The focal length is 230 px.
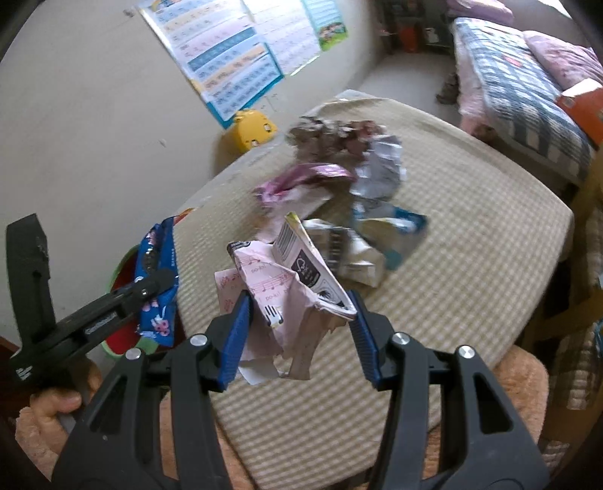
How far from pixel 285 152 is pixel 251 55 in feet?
1.998

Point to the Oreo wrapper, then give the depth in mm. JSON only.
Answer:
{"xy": [156, 249], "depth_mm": 192}

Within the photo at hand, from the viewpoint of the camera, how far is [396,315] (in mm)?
206

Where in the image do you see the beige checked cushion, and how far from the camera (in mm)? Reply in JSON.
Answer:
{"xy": [471, 264], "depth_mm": 197}

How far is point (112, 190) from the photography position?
0.467 metres

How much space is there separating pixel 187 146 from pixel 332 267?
62.9 centimetres

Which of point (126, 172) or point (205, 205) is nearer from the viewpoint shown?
point (205, 205)

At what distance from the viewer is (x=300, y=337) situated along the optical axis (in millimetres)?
106

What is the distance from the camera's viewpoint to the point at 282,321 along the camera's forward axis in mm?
106

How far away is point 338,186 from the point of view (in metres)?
0.317

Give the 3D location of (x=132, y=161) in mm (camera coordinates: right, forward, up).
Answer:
(-463, 494, 210)

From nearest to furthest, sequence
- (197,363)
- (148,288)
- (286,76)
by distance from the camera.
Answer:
1. (197,363)
2. (148,288)
3. (286,76)

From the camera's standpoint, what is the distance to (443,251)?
0.217 m

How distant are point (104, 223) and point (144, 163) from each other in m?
0.206

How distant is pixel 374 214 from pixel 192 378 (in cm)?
22.6

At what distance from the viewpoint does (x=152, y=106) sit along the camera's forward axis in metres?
0.481

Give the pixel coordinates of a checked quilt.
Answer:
(520, 87)

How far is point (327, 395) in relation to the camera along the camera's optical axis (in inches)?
7.35

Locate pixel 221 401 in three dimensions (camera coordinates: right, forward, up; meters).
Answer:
(-0.093, 0.213, -0.196)

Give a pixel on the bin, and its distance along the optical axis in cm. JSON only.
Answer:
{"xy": [121, 264], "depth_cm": 40.5}

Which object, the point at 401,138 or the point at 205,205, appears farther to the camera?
the point at 205,205
